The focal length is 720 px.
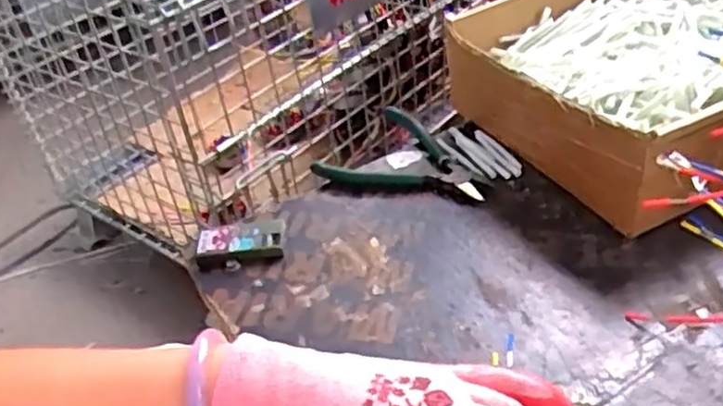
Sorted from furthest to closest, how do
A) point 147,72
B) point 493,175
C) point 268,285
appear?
1. point 147,72
2. point 493,175
3. point 268,285

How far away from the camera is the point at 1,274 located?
1.501 m

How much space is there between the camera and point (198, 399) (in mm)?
350

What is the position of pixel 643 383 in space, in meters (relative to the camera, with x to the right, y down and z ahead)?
(0.168, 0.107, 0.427)

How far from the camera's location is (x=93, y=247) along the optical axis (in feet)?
4.943

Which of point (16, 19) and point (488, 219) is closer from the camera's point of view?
point (488, 219)

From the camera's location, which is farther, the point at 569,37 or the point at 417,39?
the point at 417,39

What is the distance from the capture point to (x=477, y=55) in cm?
59.1

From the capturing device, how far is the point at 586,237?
0.529 meters

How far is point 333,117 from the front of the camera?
134.4cm

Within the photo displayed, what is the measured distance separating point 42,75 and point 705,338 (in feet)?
4.028

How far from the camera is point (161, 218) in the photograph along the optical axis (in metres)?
1.313

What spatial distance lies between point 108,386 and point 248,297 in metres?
0.174

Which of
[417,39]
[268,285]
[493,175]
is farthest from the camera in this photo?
[417,39]

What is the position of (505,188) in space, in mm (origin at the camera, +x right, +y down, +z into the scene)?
(117, -12, 582)

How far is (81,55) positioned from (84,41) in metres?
0.025

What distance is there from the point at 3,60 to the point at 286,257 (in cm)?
105.2

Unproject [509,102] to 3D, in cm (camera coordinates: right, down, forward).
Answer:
(12.2, -8.3, 59.2)

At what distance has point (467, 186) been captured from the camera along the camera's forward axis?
57.6 cm

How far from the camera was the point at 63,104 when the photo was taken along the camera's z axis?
4.398 feet

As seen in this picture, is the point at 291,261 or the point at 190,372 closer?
the point at 190,372

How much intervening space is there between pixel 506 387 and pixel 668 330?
0.488 feet

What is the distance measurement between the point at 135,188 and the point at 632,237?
3.287 feet
